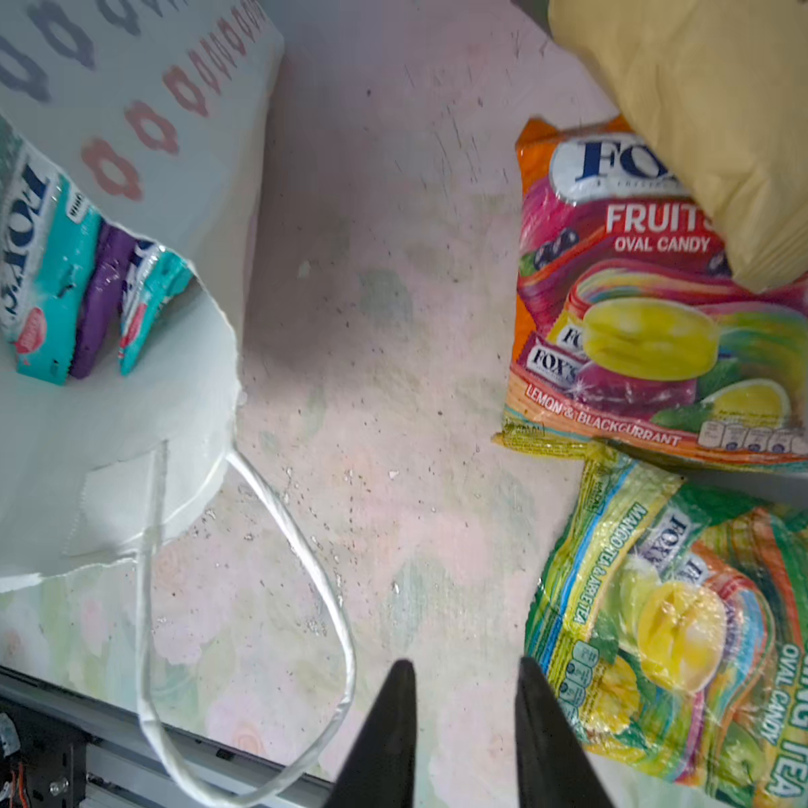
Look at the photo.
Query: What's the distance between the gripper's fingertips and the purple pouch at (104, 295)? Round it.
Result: 27 cm, roughly.
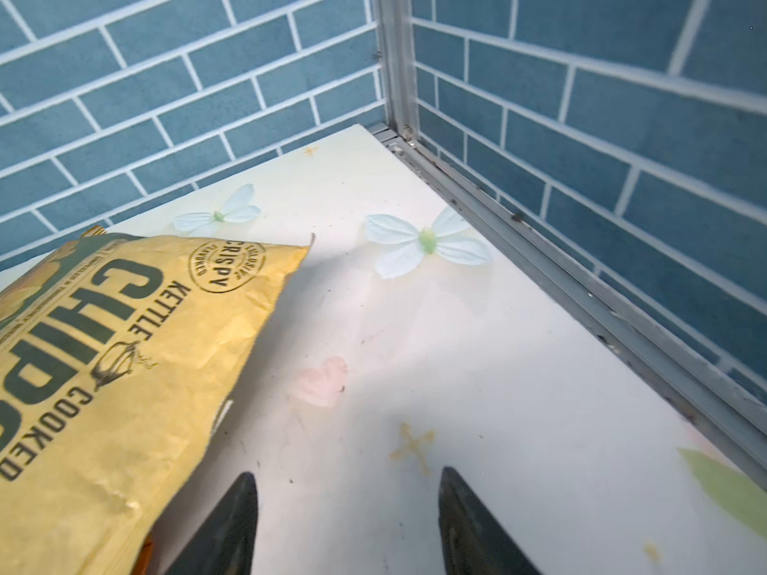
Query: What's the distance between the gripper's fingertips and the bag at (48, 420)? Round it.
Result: 14 cm, roughly.
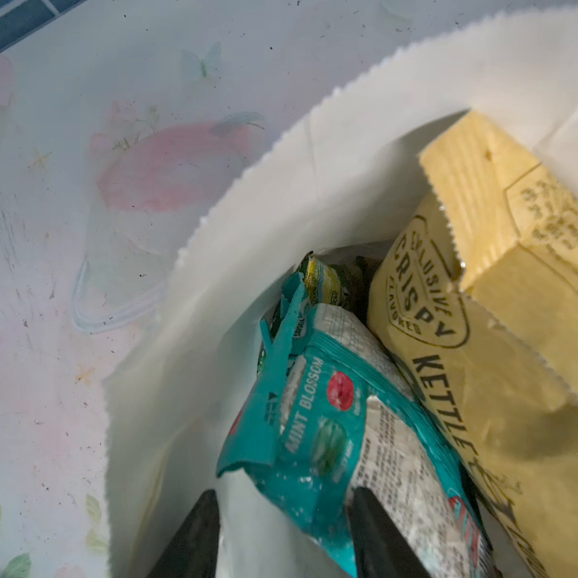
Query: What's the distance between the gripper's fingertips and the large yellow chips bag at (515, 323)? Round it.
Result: 8 cm, roughly.
